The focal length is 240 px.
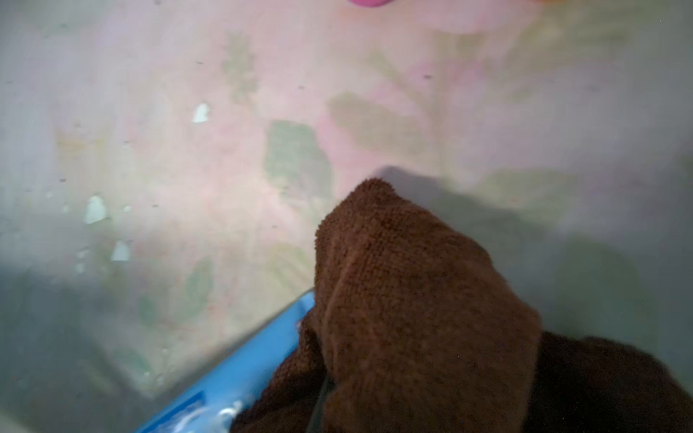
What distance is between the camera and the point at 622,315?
7.7 cm

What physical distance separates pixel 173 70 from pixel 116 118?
0.181 feet

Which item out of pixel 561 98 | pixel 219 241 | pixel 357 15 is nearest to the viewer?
pixel 561 98

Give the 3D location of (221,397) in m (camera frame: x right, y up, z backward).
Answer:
(-0.053, -0.069, -0.102)

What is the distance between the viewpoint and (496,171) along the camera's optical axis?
0.295 feet

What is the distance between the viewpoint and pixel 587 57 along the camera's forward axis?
0.082 meters

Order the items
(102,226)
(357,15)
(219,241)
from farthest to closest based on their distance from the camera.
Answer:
(102,226) → (219,241) → (357,15)

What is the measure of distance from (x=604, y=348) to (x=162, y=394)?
0.678 feet

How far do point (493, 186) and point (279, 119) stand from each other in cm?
10.0

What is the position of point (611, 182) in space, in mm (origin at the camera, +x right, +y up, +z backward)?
(87, 12, -79)

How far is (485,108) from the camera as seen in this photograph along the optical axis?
0.092 meters

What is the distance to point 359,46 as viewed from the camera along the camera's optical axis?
0.358 ft

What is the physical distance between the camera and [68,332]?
17.1 centimetres

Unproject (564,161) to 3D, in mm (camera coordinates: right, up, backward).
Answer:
(75, 19, -84)

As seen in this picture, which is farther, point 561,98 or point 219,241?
point 219,241

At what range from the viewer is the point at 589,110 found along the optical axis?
82 millimetres

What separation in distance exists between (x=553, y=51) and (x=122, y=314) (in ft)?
0.825

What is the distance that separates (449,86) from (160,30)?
0.178m

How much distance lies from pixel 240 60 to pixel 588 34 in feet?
0.489

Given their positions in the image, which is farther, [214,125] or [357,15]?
[214,125]

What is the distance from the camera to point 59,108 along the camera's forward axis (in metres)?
0.184

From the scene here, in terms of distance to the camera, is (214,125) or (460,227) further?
(214,125)

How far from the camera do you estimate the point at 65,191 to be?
177mm
